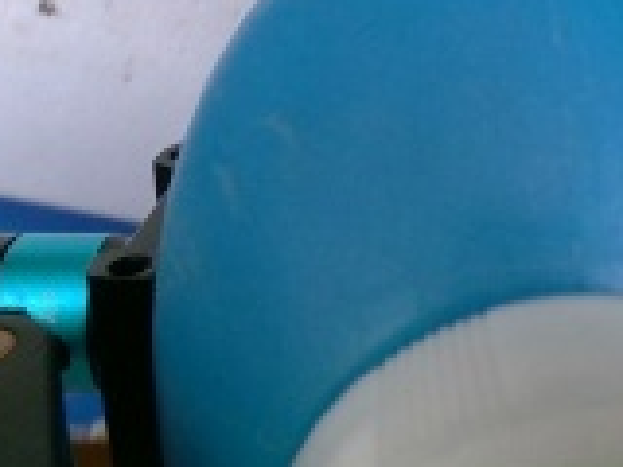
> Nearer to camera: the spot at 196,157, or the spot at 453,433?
The spot at 453,433
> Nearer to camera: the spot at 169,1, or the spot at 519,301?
The spot at 519,301
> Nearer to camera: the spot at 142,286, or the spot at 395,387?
The spot at 395,387
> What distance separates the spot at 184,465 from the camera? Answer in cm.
About 8.8 cm
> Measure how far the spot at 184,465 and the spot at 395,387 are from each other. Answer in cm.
About 2.9 cm
